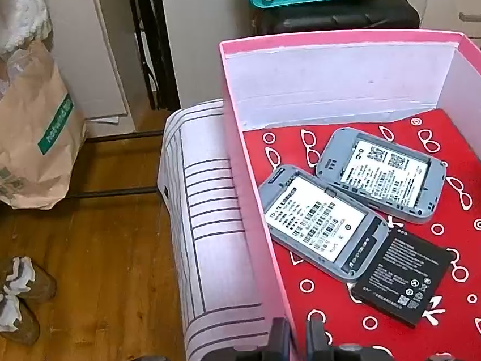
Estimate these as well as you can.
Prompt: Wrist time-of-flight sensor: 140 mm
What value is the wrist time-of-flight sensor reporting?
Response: The wrist time-of-flight sensor is reporting 140 mm.

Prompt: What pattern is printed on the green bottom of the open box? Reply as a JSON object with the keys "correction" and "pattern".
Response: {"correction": "the bottom of the box is red, not green", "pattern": "white outlines of glasses, circles and bows"}

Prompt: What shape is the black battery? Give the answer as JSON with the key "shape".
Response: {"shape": "rectangular"}

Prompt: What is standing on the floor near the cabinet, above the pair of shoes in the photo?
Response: A brown paper bag

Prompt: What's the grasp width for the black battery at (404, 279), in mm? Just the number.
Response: 48

